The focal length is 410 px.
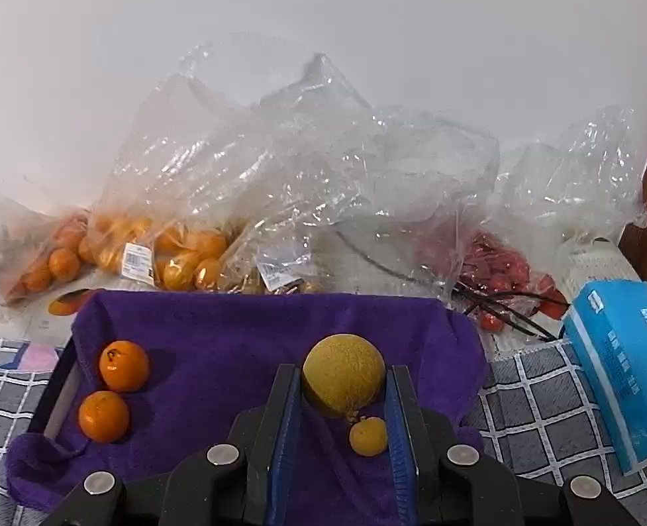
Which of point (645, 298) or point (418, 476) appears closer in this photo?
point (418, 476)

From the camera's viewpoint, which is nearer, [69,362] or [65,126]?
[69,362]

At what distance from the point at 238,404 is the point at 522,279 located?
0.28 metres

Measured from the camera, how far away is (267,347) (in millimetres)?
334

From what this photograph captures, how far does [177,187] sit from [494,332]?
334 mm

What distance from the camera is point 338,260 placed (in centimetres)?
37.2

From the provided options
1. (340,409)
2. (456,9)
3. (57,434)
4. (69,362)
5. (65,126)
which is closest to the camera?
(340,409)

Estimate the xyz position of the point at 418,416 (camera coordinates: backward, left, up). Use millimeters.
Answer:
(-88, -22, -36)

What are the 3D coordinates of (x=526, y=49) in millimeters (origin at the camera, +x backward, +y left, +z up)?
(-350, -212, 229)

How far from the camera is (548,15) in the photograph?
324 millimetres

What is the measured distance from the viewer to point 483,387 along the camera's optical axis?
0.30 metres

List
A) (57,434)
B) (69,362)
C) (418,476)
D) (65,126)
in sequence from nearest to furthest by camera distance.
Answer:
(418,476), (57,434), (69,362), (65,126)

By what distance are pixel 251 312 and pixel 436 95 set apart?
28.6cm

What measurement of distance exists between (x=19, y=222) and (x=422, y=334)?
0.43 meters

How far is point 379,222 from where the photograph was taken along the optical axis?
31.6 centimetres

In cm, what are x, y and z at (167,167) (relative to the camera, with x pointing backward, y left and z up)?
(-37.8, 15.5, 9.5)

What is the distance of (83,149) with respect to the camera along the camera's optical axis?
1.411 feet

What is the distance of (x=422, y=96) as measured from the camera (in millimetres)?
394

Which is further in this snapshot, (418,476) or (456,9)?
(456,9)

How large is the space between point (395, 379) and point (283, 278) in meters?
0.27

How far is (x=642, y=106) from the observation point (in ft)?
1.21

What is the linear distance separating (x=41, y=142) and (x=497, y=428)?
0.59 meters

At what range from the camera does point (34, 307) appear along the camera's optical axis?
0.39m
